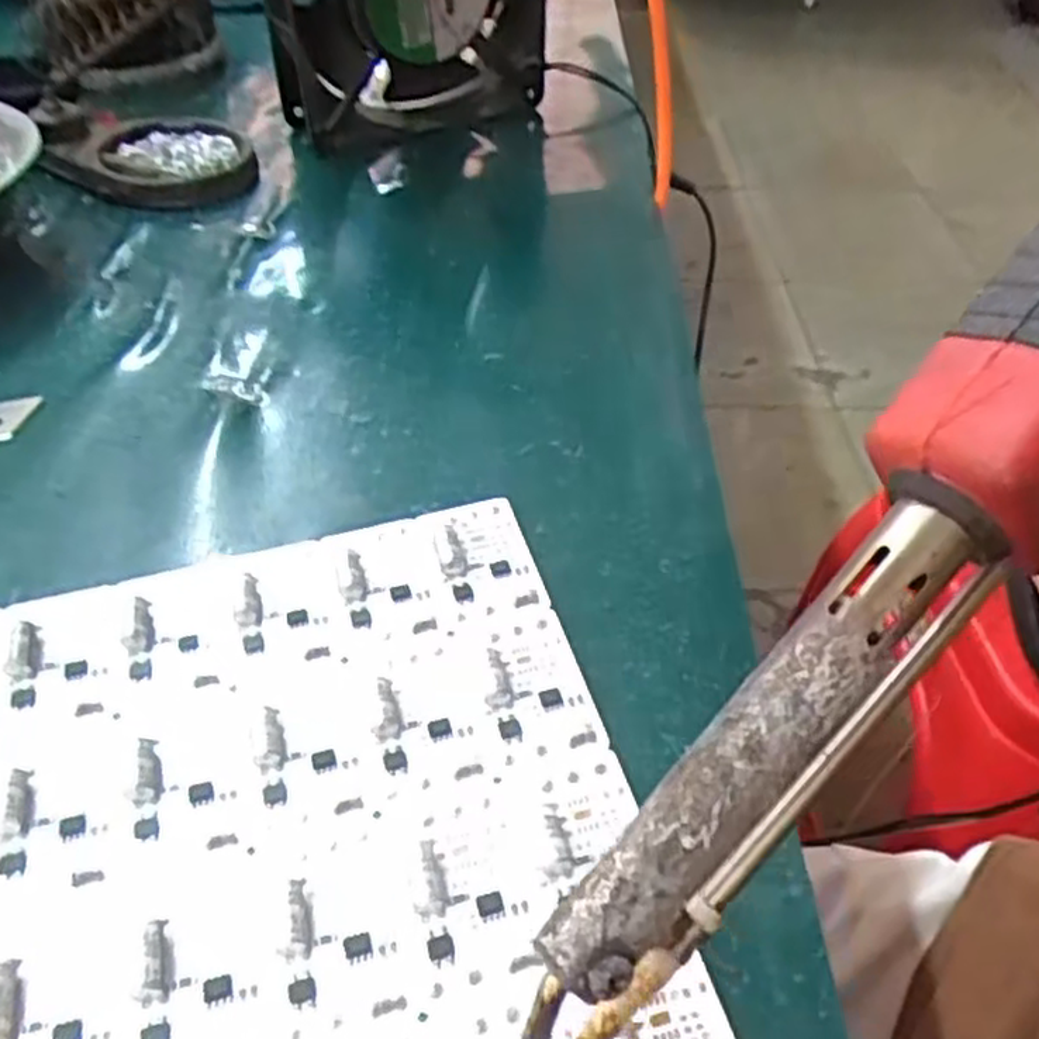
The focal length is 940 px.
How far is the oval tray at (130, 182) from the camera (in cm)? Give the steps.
Edges: (39, 166), (258, 159)
True span ≈ 9.7 cm
Apparent span = √((258 − 39)² + (166 − 159)²) = 219 px
Distance from the camera = focal length × true span / apparent span = 940 × 9.7 / 219 = 41.6 cm
